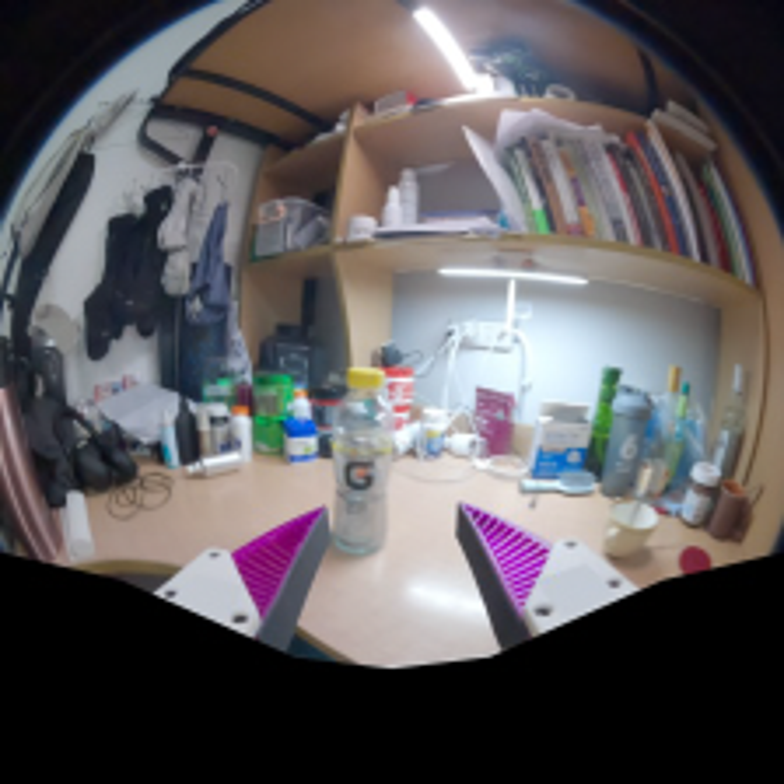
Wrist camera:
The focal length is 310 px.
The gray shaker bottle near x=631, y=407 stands 0.210 meters high.
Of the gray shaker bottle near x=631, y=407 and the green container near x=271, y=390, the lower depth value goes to the gray shaker bottle.
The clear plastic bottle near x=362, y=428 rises 0.227 meters from the table.
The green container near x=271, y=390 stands 0.178 meters high.
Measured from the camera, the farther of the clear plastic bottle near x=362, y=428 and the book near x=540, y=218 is the book.
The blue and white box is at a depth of 0.573 meters.
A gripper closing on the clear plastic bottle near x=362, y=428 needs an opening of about 0.064 meters.
